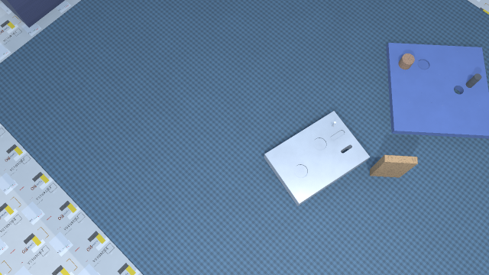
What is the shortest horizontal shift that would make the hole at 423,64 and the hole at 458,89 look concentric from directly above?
9.3cm

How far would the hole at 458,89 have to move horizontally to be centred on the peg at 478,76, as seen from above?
2.8cm

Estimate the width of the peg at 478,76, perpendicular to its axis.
1.5cm

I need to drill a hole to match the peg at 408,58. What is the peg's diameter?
2.7cm

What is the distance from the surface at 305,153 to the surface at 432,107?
30.2cm

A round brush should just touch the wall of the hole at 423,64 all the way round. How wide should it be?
2.7cm

